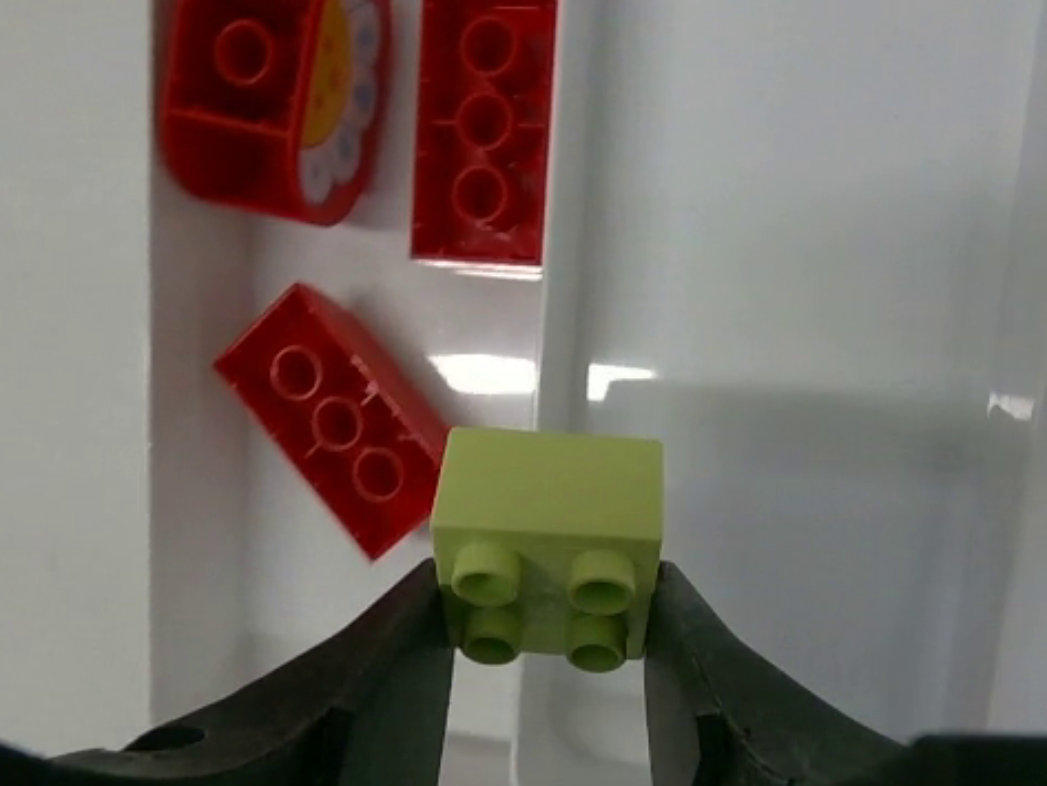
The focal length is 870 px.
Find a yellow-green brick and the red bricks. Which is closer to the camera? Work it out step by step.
Yellow-green brick: at (547, 512), depth ≈ 12.1 cm
Red bricks: at (485, 145), depth ≈ 19.9 cm
Depths: 12.1 < 19.9
Closer to the camera: yellow-green brick
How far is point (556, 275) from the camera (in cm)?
20.9
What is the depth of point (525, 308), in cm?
22.4
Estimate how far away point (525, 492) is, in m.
0.123
